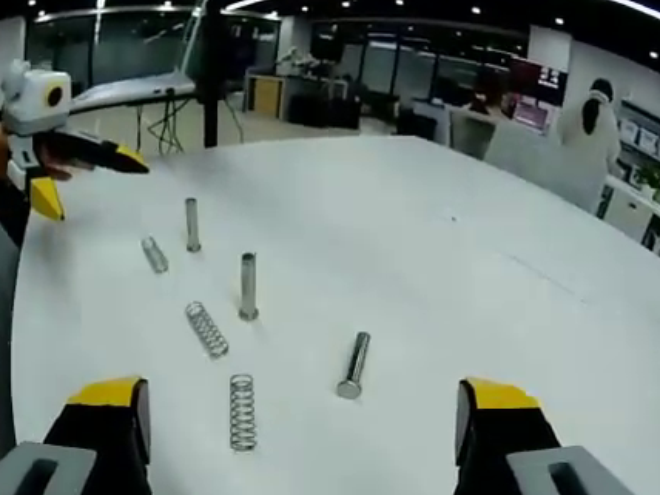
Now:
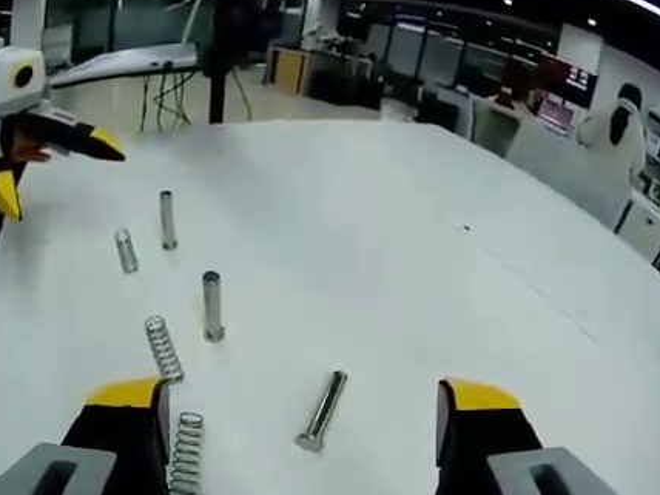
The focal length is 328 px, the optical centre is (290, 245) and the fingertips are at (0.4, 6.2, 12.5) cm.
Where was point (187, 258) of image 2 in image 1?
[212, 257]
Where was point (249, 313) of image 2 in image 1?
[276, 296]
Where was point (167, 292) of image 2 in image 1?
[197, 286]
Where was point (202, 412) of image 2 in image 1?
[251, 374]
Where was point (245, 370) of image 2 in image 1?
[281, 340]
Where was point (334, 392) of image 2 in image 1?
[361, 348]
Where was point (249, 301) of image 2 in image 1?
[274, 287]
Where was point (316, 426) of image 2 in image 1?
[352, 375]
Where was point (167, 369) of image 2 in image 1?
[212, 345]
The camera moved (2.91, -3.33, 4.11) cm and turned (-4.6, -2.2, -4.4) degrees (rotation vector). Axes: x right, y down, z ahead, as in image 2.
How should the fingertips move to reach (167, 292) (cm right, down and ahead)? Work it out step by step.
In image 1: (197, 286)
Lens distortion: too large to triangulate
Estimated depth ≈ 26.5 cm
Right of the camera ≈ -10.6 cm
Down from the camera ≈ 4.0 cm
From the fingertips = (right, down, depth) − fingertips = (-10.6, 4.0, 26.5) − (0.4, 6.2, 12.5) = (-11.0, -2.2, 14.0) cm
Between the fingers? no
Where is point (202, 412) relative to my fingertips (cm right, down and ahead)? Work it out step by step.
In image 1: (251, 374)
Lens distortion: too large to triangulate
Estimated depth ≈ 18.3 cm
Right of the camera ≈ -5.6 cm
Down from the camera ≈ 10.6 cm
From the fingertips = (right, down, depth) − fingertips = (-5.6, 10.6, 18.3) − (0.4, 6.2, 12.5) = (-6.0, 4.4, 5.8) cm
Between the fingers? no
